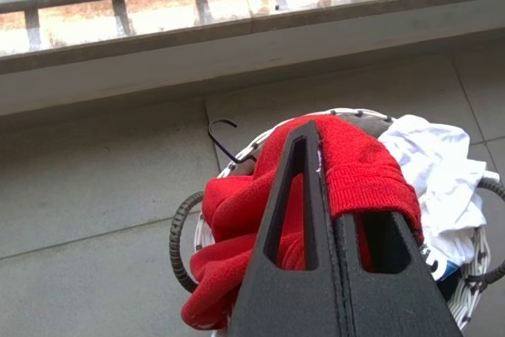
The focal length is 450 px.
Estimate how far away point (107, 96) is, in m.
0.843
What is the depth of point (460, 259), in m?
0.564
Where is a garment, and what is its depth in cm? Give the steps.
Pixel: (425, 144)
Edge pixels: (423, 119), (474, 251)
Size in the image = √((474 − 423)² + (251 − 119)²) = 142 px
Real size ≈ 18.2 cm
Depth = focal length × real size ÷ size in the image = 450 × 18.2 ÷ 142 = 57.7 cm
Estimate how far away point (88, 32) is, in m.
0.672
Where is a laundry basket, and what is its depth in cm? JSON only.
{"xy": [475, 275], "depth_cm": 57.6}
